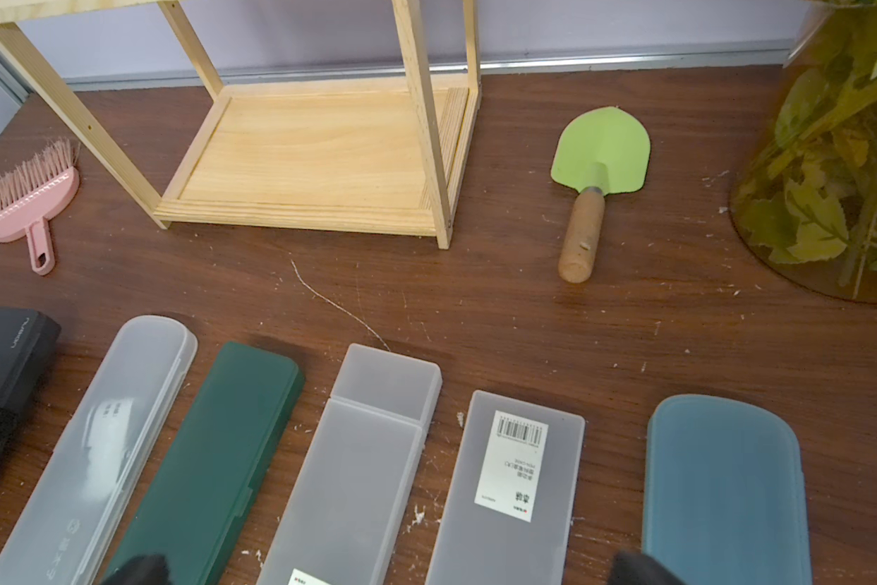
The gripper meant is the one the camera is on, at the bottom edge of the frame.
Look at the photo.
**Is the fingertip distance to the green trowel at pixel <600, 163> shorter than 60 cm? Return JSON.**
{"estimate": true}

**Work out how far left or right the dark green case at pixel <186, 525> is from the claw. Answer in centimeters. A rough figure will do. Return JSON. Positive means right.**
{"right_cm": -13}

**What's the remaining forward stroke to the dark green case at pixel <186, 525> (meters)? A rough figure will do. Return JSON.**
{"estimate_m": 0.17}

